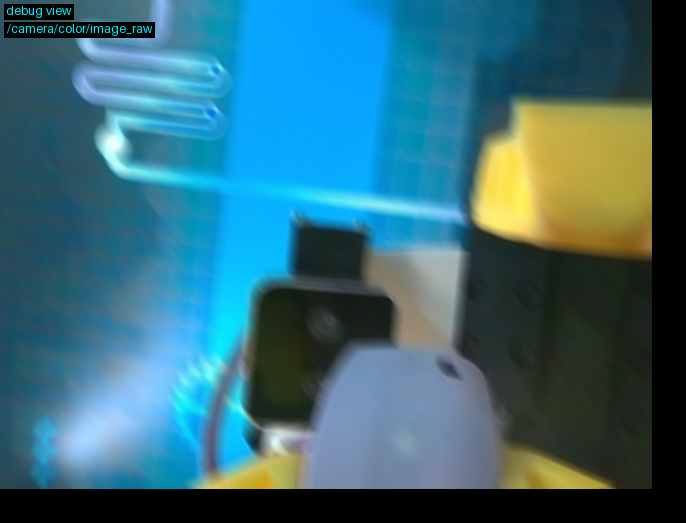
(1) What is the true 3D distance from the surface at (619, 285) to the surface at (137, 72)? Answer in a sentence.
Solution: The surface at (619, 285) and the surface at (137, 72) sit about 0.796 metres from each other.
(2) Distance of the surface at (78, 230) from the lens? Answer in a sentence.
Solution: The estimated depth of the surface at (78, 230) from the camera is 0.883 metres.
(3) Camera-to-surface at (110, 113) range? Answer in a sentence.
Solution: Seen from the camera, the surface at (110, 113) lies at a depth of 0.857 metres.
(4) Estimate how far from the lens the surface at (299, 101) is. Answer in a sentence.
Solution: From the lens, the surface at (299, 101) is about 0.805 metres away.
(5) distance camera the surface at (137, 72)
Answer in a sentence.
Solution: Looking through the camera, the surface at (137, 72) is about 0.843 metres away.
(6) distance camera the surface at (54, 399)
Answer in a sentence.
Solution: The z-distance from the camera to the surface at (54, 399) is 0.917 metres.
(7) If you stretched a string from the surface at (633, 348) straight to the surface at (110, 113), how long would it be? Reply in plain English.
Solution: Straight-line distance, the surface at (633, 348) to the surface at (110, 113): 0.817 metres.
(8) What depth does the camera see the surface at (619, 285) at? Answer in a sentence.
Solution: The distance from the camera to the surface at (619, 285) comes out to 0.154 metres.
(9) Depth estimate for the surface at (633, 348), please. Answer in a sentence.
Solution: Measured from the camera, the surface at (633, 348) is 0.151 metres away.
